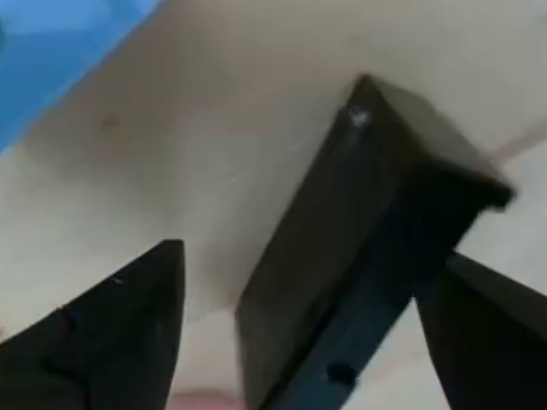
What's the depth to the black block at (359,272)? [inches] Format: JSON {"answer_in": 3.4}
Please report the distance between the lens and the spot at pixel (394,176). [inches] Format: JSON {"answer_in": 3.2}
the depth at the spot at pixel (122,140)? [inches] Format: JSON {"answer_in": 4.1}
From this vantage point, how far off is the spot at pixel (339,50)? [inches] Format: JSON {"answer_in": 4.0}
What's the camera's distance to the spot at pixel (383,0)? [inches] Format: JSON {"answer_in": 3.8}
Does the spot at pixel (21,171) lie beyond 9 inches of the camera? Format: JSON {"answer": false}
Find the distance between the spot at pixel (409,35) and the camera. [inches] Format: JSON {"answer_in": 4.0}
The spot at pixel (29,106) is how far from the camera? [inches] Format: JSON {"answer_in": 2.8}
